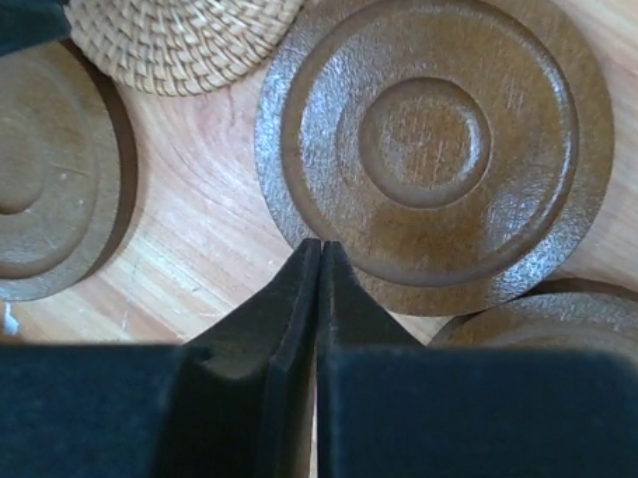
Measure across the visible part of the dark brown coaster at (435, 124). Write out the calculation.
Real span ≈ 10.8 cm
Opposite edges: (289, 34), (585, 231)
Span in the image = sqrt((585 - 289)^2 + (231 - 34)^2) = 356 px
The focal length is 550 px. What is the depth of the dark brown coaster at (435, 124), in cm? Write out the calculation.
Distance = focal length * real span / span in the image = 550 * 10.8 / 356 = 16.7 cm
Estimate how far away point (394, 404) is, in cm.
3.1
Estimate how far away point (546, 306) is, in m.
0.168
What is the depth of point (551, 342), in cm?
17.0
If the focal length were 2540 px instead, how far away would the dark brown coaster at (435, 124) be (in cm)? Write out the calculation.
Distance = focal length * real span / span in the image = 2540 * 10.8 / 356 = 77.1 cm
